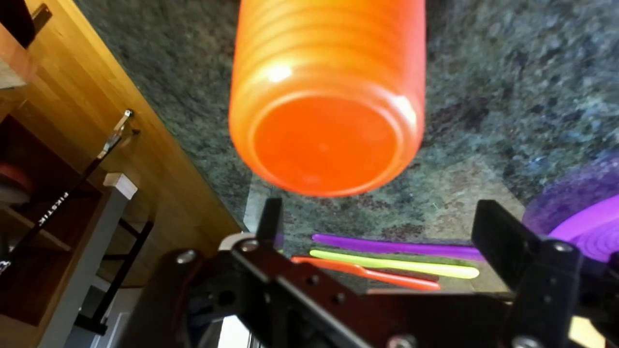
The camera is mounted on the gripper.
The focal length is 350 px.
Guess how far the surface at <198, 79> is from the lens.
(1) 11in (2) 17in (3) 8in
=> 3
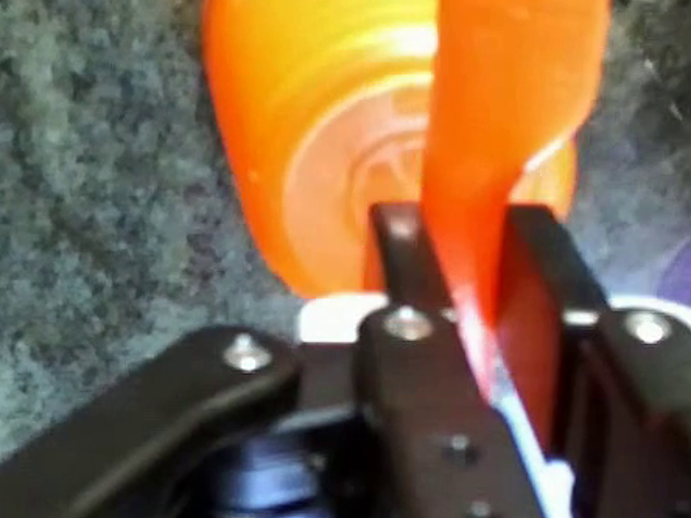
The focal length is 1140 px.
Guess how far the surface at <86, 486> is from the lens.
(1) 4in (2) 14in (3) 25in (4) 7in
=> 1
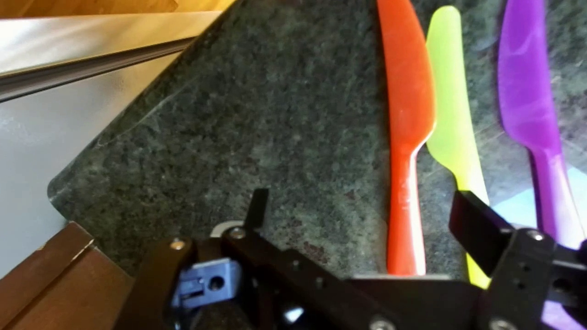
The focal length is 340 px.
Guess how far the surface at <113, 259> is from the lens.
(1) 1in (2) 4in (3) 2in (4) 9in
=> 4
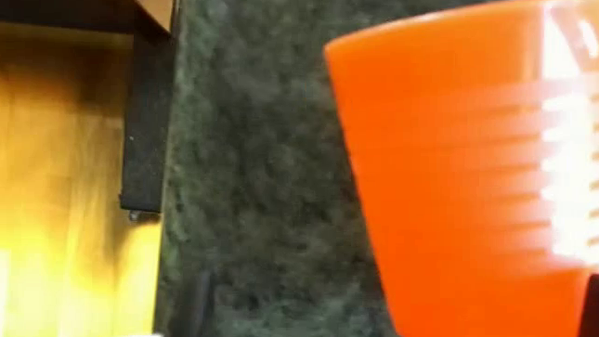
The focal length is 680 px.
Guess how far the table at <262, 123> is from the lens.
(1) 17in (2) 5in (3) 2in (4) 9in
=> 4
